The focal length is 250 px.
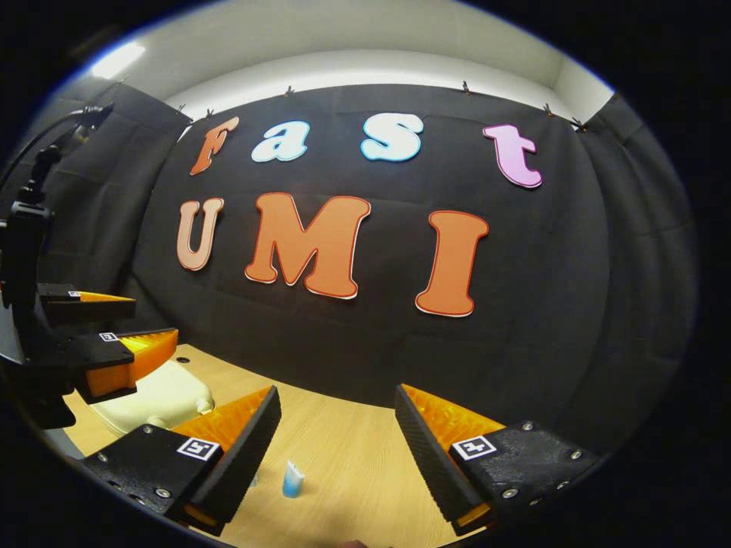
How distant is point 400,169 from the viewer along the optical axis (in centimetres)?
62.7

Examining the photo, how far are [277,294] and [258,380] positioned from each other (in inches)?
13.64

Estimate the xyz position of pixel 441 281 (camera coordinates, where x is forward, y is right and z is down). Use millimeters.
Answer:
(604, 194, 20)

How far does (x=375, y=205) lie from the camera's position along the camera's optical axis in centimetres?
63.4

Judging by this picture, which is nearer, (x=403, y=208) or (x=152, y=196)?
(x=403, y=208)

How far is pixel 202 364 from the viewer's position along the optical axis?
682 mm

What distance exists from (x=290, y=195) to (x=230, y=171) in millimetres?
336

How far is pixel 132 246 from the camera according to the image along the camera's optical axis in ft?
2.562

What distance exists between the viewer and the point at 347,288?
64.1cm

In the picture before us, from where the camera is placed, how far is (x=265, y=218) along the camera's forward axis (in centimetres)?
68.9

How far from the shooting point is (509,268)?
1.878 feet

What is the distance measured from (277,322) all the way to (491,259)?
641mm

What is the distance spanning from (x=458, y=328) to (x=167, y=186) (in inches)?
53.79

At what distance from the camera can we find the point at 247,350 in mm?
725

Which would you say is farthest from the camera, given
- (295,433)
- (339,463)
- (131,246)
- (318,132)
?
(131,246)

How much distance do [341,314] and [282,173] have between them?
0.533 meters

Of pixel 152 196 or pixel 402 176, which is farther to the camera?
pixel 152 196

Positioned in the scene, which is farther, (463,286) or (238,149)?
(238,149)

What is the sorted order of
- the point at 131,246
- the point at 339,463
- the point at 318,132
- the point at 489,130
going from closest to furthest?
1. the point at 339,463
2. the point at 489,130
3. the point at 318,132
4. the point at 131,246

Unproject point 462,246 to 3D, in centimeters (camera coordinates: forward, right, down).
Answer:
(59.5, 25.1, -7.9)

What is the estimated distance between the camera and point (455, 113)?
59.5 cm

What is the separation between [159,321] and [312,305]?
2.643 ft

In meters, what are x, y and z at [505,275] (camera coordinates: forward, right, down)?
(0.574, 0.374, 0.002)
